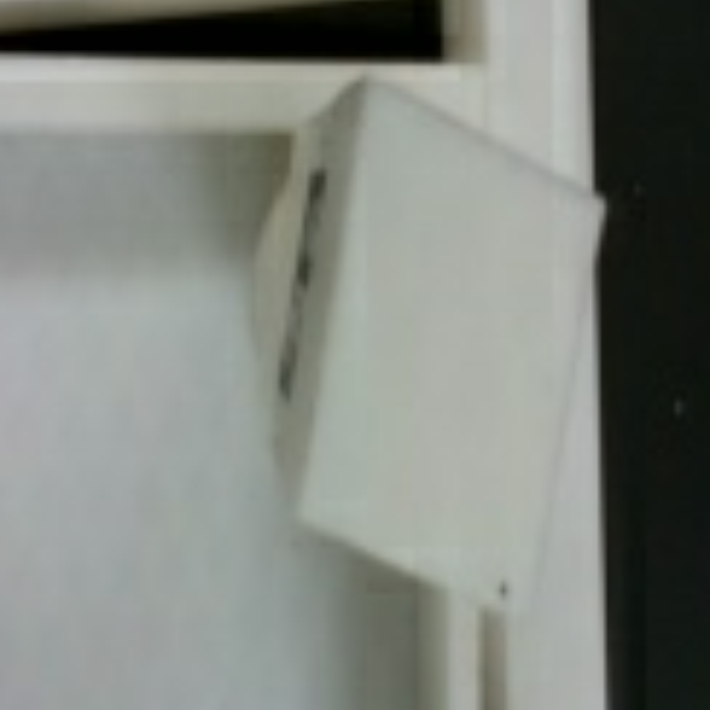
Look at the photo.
Estimate the camera's range to the slab located at (49, 631). Answer in mm. In camera coordinates, the slab located at (49, 631) has a depth of 186 mm.
What is the true 3D distance from the slab located at (49, 631) to the point at (270, 660)? Answer in mm. Measured in 3D, the distance from the slab located at (49, 631) to the point at (270, 660) is 46 mm.
Looking at this photo, what's the depth of the leg located at (433, 340)? Answer in mm. The distance between the camera and the leg located at (433, 340) comes out to 108 mm.
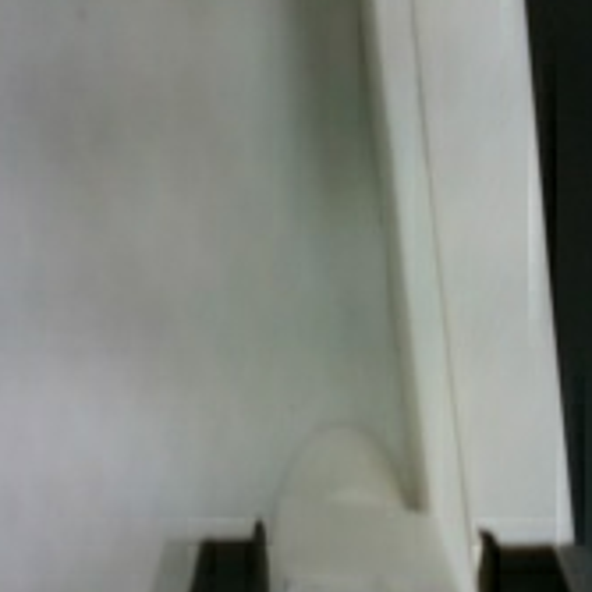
Estimate the camera's range to the large white square tabletop located at (147, 214). Answer in mm. In camera coordinates, the large white square tabletop located at (147, 214) has a depth of 134 mm.
What is the true 3D distance from the point at (334, 288) to the point at (228, 306)? Answer in mm. Measured in 3D, the distance from the point at (334, 288) to the point at (228, 306) is 26 mm.
Looking at this photo, what's the depth of the point at (547, 317)? Answer in mm. The distance between the camera and the point at (547, 317) comes out to 107 mm.
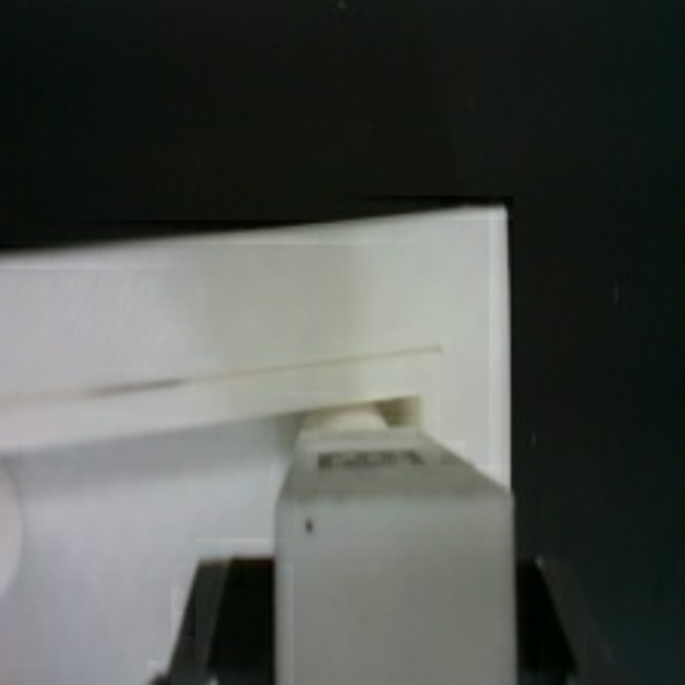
Estimate the camera's range to the held leg located at (383, 545). Answer in mm. In camera coordinates, the held leg located at (383, 545) has a depth of 69 mm.
What is the true 3D distance from the point at (295, 301) to the held leg located at (383, 545)? Answer in mm. Measured in 3D, the distance from the point at (295, 301) to the held leg located at (383, 545) is 69 mm.
Looking at this photo, what's the depth of the point at (383, 350)? Answer in mm. The distance between the camera and the point at (383, 350) comes out to 137 mm.
